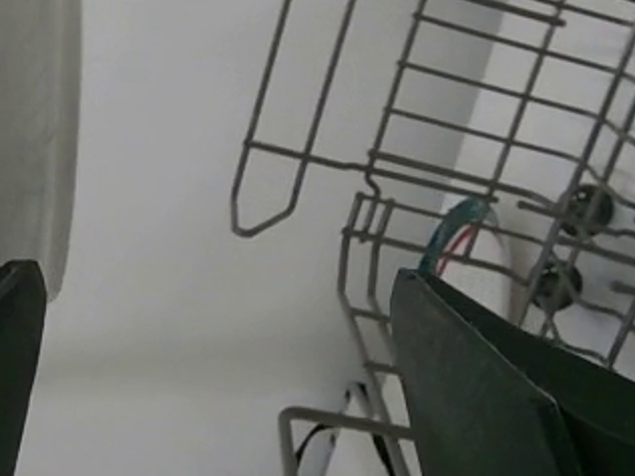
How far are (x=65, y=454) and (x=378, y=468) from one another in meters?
0.42

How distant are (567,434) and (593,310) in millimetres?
425

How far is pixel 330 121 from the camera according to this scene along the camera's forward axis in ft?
2.94

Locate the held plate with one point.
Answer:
(17, 65)

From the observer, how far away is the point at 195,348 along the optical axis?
95.7 centimetres

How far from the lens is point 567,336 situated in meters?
0.54

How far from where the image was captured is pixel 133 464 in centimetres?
99.2

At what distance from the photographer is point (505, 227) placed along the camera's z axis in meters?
0.65

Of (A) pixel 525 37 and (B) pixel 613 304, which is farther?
(A) pixel 525 37

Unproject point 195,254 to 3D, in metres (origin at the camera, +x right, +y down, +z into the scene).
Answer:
(-0.144, 0.018, 0.924)

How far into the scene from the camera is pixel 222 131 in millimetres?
888

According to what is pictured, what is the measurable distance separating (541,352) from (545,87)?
1.894 ft

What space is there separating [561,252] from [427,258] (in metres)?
0.21

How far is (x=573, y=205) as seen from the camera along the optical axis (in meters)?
0.52

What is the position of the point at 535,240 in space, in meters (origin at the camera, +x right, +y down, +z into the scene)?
(0.156, 0.000, 0.594)

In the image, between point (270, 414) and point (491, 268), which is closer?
point (491, 268)

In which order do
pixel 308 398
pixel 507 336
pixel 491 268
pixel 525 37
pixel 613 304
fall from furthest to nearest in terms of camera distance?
1. pixel 308 398
2. pixel 525 37
3. pixel 491 268
4. pixel 613 304
5. pixel 507 336

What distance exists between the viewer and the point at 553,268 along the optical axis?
1.749 ft
